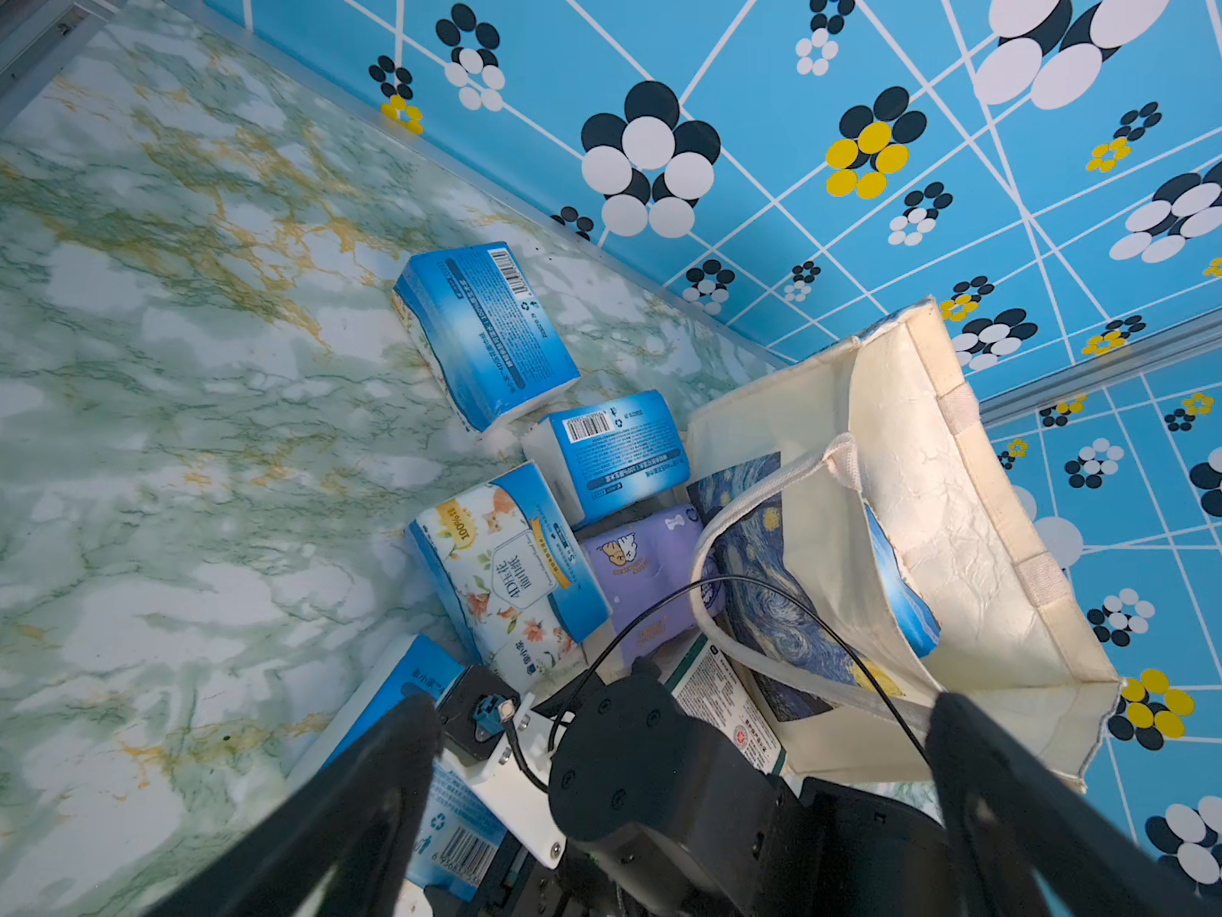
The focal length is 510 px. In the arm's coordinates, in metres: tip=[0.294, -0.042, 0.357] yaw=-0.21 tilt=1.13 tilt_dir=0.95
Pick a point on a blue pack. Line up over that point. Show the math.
Blue pack: pixel (468, 307)
Spot straight below the gripper: (322, 734)
Error right in the image: about 0.008 m
Error up in the image: about 0.279 m
Image right, in the arm's axes = (cos(yaw), sin(yaw)) = (cos(-0.21), sin(-0.21)) = (0.978, -0.208)
Image up, in the arm's axes = (-sin(yaw), cos(yaw)) = (0.208, 0.978)
Move = error right * image right + error up * image up = 0.008 * (0.978, -0.208) + 0.279 * (0.208, 0.978) = (0.066, 0.271) m
New position = tip + move = (0.294, -0.042) + (0.066, 0.271) = (0.360, 0.229) m
Length of the move = sqrt(0.066^2 + 0.271^2) = 0.279 m
Lined up before moving (within 0.02 m)? 0.279 >= 0.02, so no
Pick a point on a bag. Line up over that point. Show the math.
Bag: pixel (890, 406)
Spot straight below the gripper: (322, 734)
Error right in the image: about 0.342 m
Error up in the image: about 0.247 m
Image right, in the arm's axes = (cos(yaw), sin(yaw)) = (cos(-0.21), sin(-0.21)) = (0.978, -0.208)
Image up, in the arm's axes = (-sin(yaw), cos(yaw)) = (0.208, 0.978)
Move = error right * image right + error up * image up = 0.342 * (0.978, -0.208) + 0.247 * (0.208, 0.978) = (0.386, 0.170) m
New position = tip + move = (0.294, -0.042) + (0.386, 0.170) = (0.680, 0.128) m
Length of the move = sqrt(0.386^2 + 0.170^2) = 0.422 m
Lined up before moving (within 0.02 m)? 0.422 >= 0.02, so no
